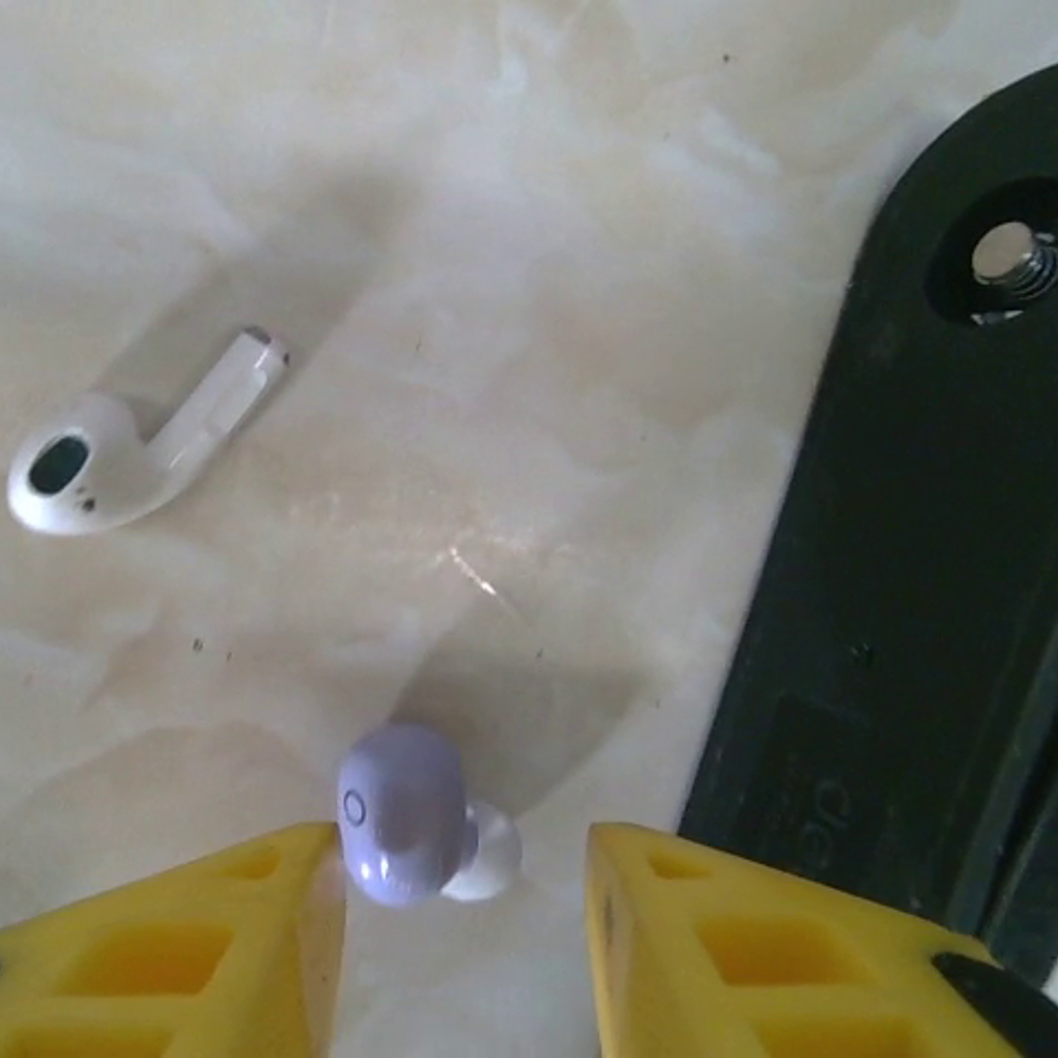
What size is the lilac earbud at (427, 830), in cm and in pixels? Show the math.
True span ≈ 1.9 cm
Opposite edges: (418, 728), (434, 895)
Apparent span = √((434 − 418)² + (895 − 728)²) = 168 px
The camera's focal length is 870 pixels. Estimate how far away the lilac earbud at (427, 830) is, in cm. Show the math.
Distance = focal length × true span / apparent span = 870 × 1.9 / 168 = 9.8 cm
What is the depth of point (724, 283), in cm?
11.8
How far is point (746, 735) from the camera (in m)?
0.119
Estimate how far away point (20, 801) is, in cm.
9.9
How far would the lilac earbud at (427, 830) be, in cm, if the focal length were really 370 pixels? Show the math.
Distance = focal length × true span / apparent span = 370 × 1.9 / 168 = 4.2 cm
